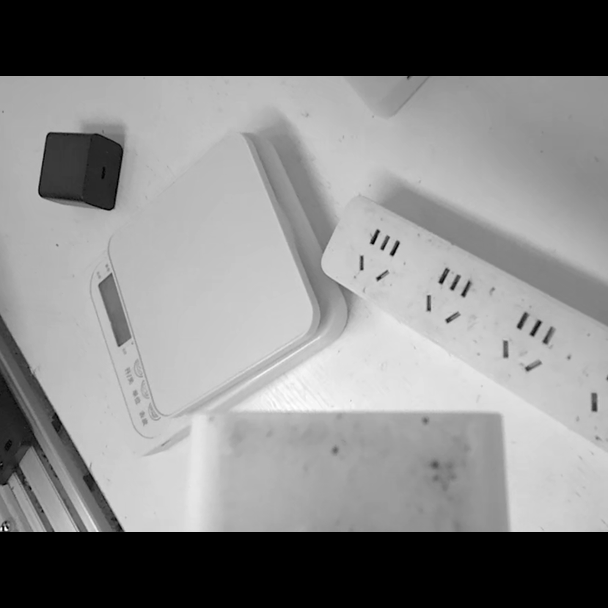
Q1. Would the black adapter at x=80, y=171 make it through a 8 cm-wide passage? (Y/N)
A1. Y

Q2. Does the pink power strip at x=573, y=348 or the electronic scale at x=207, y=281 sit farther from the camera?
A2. the electronic scale

